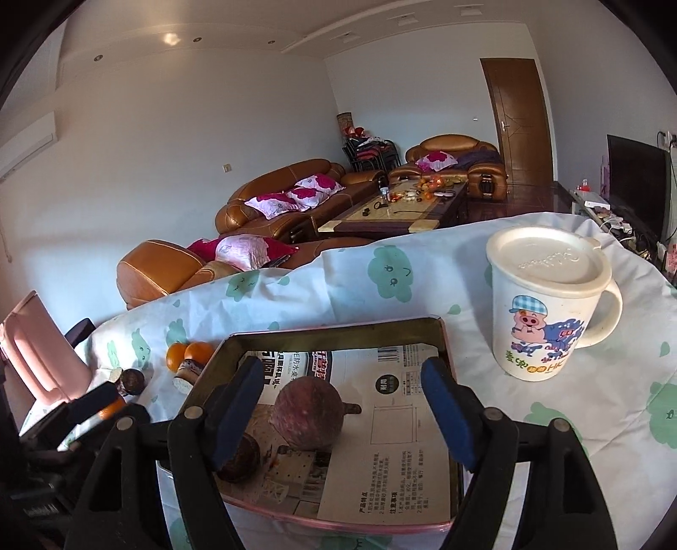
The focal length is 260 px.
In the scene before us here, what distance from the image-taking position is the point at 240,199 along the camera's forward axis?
2.46m

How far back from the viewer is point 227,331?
0.939 ft

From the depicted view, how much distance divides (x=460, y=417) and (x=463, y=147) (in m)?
3.91

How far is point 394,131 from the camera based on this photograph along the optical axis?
3.65 meters

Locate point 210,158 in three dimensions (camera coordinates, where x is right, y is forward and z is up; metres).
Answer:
(-1.419, 2.291, 1.446)

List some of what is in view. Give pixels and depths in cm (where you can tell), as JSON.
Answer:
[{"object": "reddish-purple fruit", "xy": [307, 417], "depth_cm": 14.7}, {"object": "lidded white mug", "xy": [546, 305], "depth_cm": 11.7}, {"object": "dark brown fruit", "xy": [239, 459]}]

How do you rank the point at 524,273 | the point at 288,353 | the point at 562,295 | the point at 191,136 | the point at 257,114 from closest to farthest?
the point at 562,295, the point at 524,273, the point at 288,353, the point at 191,136, the point at 257,114

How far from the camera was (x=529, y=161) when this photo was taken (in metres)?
2.84

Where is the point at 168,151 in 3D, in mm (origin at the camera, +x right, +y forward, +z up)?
(-1712, 1876, 1385)

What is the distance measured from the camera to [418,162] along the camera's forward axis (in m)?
3.11

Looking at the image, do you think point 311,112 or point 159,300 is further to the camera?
point 311,112

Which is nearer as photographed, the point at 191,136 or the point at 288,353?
the point at 288,353

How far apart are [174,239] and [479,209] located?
3.34 meters

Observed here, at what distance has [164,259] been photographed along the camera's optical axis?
1.09m

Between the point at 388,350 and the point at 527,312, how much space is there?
0.12 metres

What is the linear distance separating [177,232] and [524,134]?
475.7 centimetres

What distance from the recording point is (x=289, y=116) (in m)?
3.07

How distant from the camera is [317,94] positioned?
3.42m
